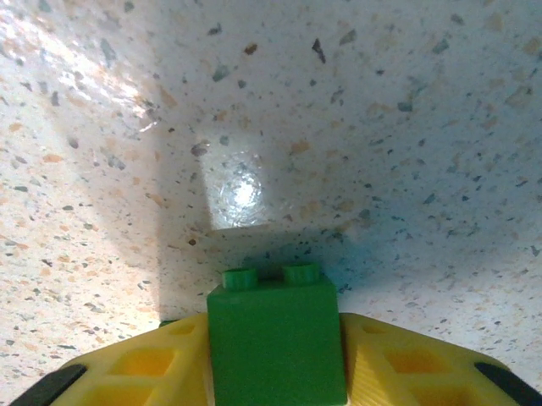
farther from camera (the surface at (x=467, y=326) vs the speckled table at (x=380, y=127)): surface at (x=467, y=326)
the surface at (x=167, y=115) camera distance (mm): 65
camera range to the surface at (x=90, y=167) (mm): 71
